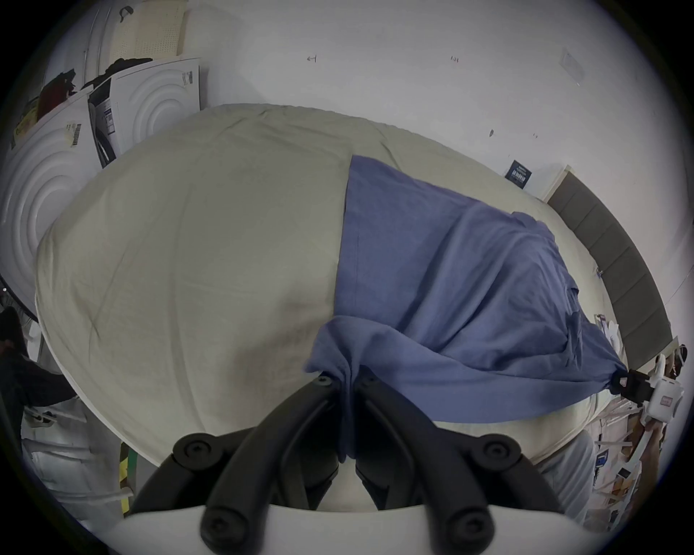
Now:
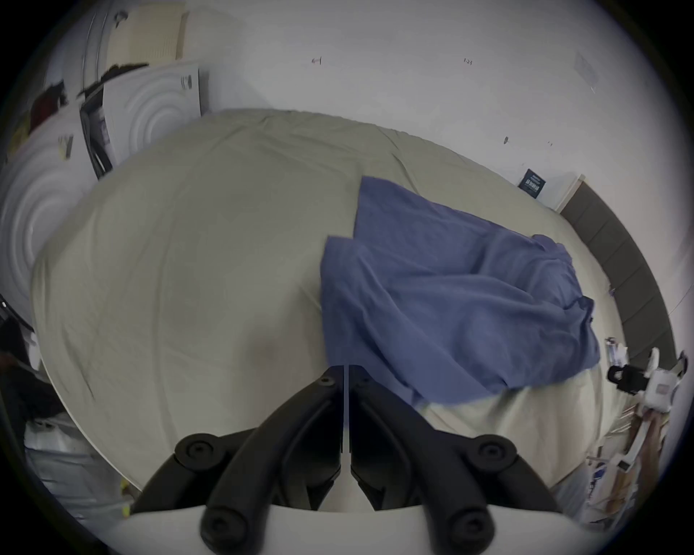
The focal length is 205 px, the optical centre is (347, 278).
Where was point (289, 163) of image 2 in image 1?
[289, 147]
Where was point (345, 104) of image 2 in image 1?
[337, 100]
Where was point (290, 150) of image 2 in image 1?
[289, 137]
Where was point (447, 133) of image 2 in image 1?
[435, 126]
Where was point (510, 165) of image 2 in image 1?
[496, 157]
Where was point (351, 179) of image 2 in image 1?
[343, 159]
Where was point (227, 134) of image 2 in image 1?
[230, 125]
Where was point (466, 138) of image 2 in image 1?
[453, 131]
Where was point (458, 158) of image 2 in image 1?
[444, 148]
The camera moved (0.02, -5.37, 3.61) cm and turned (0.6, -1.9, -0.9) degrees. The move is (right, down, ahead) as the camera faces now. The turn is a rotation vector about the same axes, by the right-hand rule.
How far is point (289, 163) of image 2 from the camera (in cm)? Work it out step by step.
Match in image 1: (289, 147)
Lens distortion: too large to triangulate
Depth: about 28.6 cm
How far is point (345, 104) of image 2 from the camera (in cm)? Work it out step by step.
Match in image 1: (337, 100)
Lens distortion: too large to triangulate
Depth: about 72.9 cm
